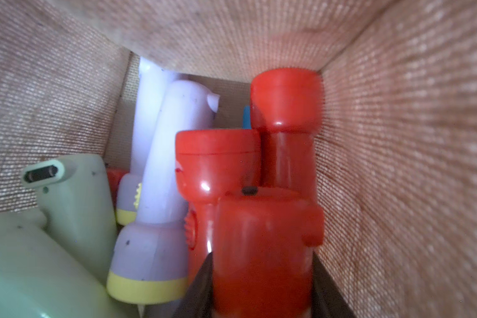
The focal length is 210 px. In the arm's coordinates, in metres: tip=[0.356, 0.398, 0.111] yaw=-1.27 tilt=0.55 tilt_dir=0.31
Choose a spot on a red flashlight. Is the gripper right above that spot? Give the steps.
Red flashlight: at (263, 225)
Going straight down, the gripper lands at: (263, 263)
Offset right in the image ~ 0.000 m
Offset up in the image ~ 0.024 m
Image right, in the arm's axes = (cos(yaw), sin(yaw)) = (cos(-1.27), sin(-1.27)) = (0.296, -0.955)
Image up, in the arm's axes = (-sin(yaw), cos(yaw)) = (0.955, 0.296)
Move = offset right * image right + offset up * image up = 0.000 * (0.296, -0.955) + 0.024 * (0.955, 0.296) = (0.023, 0.007) m
New position = tip + move = (0.356, 0.398) + (0.023, 0.007) = (0.379, 0.405) m
Distance to move = sqrt(0.023**2 + 0.007**2) = 0.024 m
Lined up (within 0.02 m)? 0.024 >= 0.02, so no
